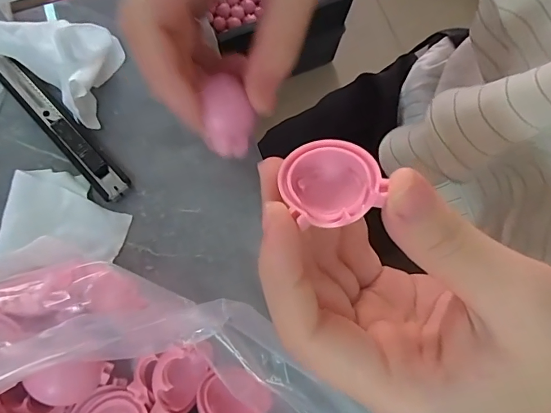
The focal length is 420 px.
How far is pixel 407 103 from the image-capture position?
0.38 metres

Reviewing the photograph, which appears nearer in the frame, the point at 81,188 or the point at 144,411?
the point at 144,411

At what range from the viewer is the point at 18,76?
0.661 feet

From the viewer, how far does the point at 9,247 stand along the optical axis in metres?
0.18

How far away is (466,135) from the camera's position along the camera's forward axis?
214 mm

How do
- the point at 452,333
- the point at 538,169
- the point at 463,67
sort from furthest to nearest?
the point at 463,67
the point at 538,169
the point at 452,333

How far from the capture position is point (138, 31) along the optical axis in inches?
5.71

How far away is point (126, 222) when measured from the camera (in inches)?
7.69

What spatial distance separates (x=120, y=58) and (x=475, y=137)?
7.22 inches

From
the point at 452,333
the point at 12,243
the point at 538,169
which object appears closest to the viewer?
the point at 452,333

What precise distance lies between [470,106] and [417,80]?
0.594ft

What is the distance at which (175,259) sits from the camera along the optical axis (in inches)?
7.65

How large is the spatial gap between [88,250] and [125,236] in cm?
1.8

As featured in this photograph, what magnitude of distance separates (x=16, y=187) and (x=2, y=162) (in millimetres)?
23

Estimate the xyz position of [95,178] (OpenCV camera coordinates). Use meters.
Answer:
(-0.085, -0.014, 0.192)

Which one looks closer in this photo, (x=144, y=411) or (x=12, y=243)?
(x=144, y=411)

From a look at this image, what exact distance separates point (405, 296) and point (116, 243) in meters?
0.13

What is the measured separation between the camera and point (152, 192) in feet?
0.66

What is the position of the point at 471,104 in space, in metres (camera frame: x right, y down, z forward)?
(0.091, -0.048, 0.207)

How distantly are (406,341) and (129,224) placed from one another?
129mm

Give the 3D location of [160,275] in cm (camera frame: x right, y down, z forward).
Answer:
(-5.4, 3.2, 19.2)

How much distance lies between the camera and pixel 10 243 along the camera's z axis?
18.2 cm

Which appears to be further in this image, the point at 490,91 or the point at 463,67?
the point at 463,67
